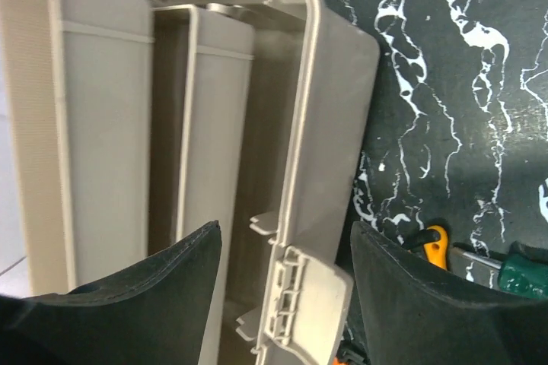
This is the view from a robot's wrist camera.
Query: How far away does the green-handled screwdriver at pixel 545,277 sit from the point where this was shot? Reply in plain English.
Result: The estimated depth of the green-handled screwdriver at pixel 545,277 from the camera is 20.7 cm.
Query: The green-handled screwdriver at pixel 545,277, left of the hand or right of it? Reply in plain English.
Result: The green-handled screwdriver at pixel 545,277 is positioned to the gripper's right.
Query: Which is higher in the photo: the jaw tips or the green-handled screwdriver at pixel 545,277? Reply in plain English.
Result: In the photo, the jaw tips appear higher than the green-handled screwdriver at pixel 545,277.
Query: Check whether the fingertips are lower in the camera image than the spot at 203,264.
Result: No.
